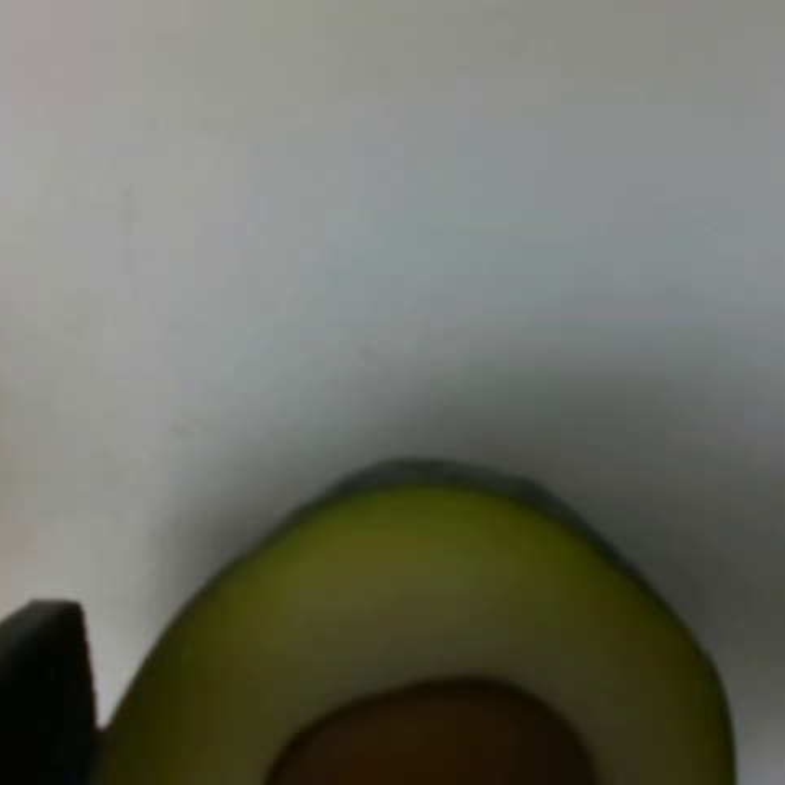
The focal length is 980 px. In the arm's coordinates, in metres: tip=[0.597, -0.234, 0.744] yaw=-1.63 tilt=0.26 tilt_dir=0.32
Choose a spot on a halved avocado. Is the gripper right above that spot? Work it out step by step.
Halved avocado: at (435, 628)
Where the gripper would land: (493, 654)
Gap right in the picture ~ -0.004 m
Gap up in the picture ~ 0.015 m
Picture right, in the arm's axes = (cos(yaw), sin(yaw)) = (cos(-1.63), sin(-1.63)) = (-0.059, -0.998)
Picture up, in the arm's axes = (-sin(yaw), cos(yaw)) = (0.998, -0.059)
Move = gap right * picture right + gap up * picture up = -0.004 * (-0.059, -0.998) + 0.015 * (0.998, -0.059) = (0.015, 0.003) m
Goal = tip + move = (0.597, -0.234) + (0.015, 0.003) = (0.612, -0.231) m
Length of the move = sqrt(0.015**2 + 0.003**2) = 0.015 m
Lined up (within 0.02 m)? 0.015 < 0.02, so yes
